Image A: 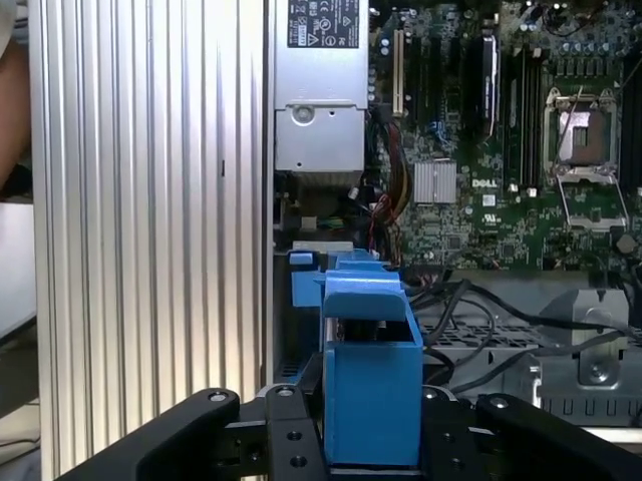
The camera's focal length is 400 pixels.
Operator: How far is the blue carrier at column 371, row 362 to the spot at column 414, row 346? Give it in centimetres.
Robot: approx. 1.2 cm
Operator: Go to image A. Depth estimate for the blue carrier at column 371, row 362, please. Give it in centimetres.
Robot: approx. 10.2 cm
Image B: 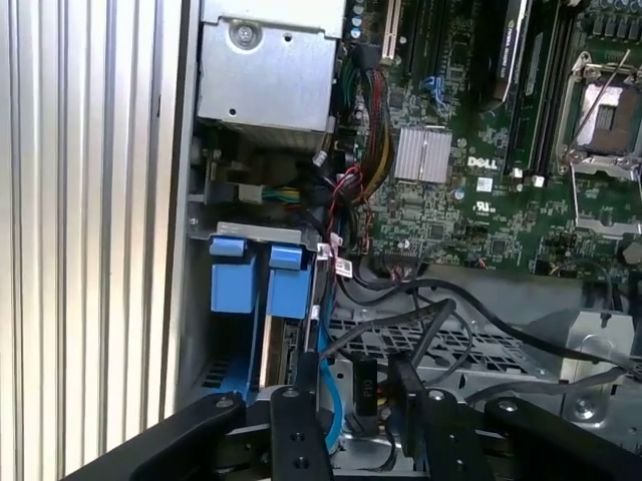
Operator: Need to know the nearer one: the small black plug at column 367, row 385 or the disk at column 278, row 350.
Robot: the small black plug
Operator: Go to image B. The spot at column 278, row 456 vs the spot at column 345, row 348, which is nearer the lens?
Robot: the spot at column 278, row 456
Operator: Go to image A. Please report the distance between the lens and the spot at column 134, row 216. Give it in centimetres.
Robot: approx. 43.8 cm
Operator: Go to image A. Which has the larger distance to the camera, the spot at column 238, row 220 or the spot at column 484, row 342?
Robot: the spot at column 238, row 220
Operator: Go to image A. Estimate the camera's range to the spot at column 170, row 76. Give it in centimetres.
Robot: approx. 43.5 cm
